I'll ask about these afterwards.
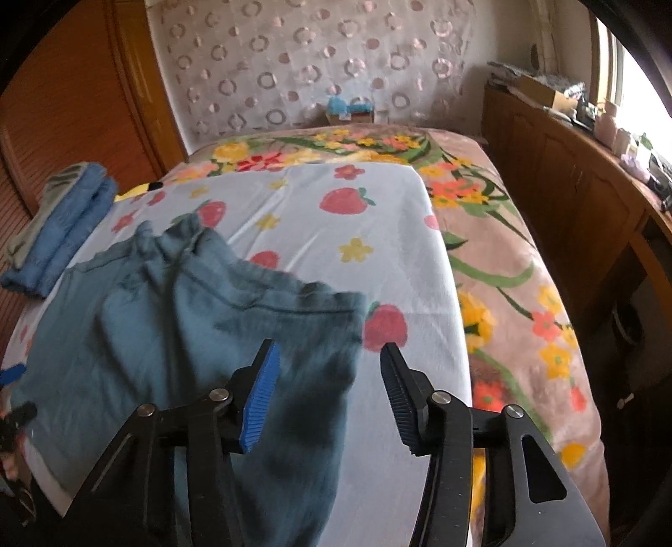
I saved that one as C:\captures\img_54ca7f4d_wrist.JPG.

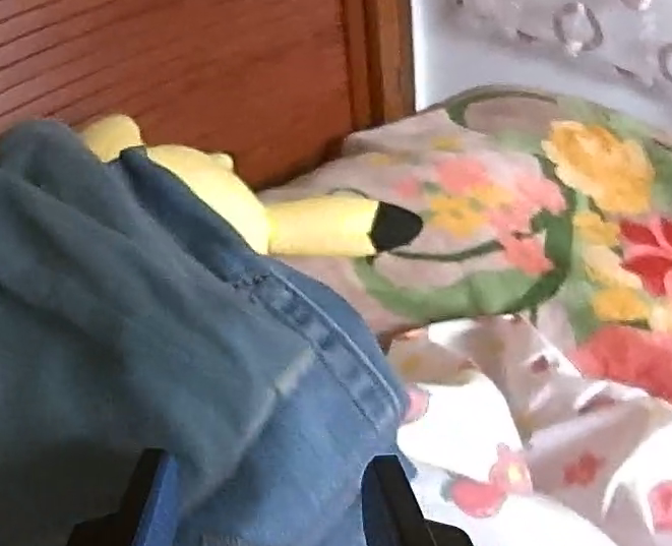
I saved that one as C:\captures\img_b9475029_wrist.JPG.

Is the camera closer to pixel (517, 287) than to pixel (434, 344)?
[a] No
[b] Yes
a
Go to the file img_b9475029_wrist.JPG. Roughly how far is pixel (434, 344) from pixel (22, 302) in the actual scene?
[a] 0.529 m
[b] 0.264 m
a
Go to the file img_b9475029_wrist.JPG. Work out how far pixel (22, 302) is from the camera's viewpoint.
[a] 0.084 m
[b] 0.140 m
b
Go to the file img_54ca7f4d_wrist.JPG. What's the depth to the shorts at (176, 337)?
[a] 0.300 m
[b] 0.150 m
b
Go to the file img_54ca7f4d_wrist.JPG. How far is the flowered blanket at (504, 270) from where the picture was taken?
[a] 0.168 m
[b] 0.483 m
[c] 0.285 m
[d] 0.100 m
b
